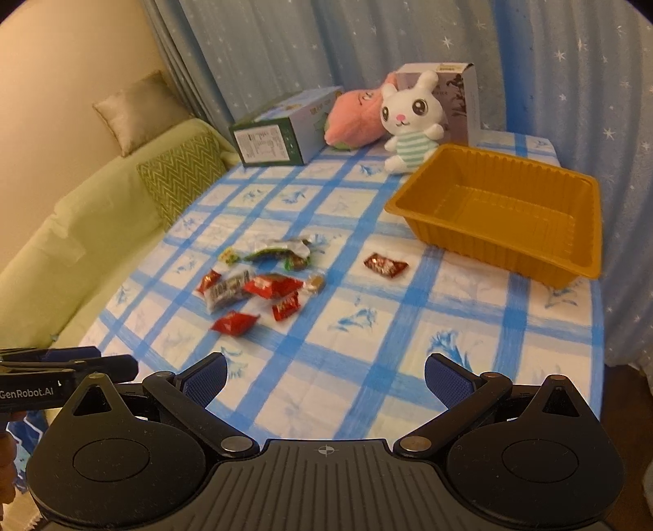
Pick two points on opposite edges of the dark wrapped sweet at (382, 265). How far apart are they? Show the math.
True size ≈ 5.5 cm
Endpoints: (364, 260), (403, 272)
Size in pixels = √((403 - 364)² + (272 - 260)²) = 41 px
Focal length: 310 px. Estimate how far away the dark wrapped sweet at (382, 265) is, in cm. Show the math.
Distance from the camera = focal length · true size / size in pixels = 310 · 5.5 / 41 = 41.6 cm
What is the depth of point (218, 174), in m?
1.361
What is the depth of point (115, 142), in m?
1.231
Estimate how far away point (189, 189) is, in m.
1.285
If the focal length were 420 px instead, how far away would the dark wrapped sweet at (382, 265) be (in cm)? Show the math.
Distance from the camera = focal length · true size / size in pixels = 420 · 5.5 / 41 = 56.3 cm
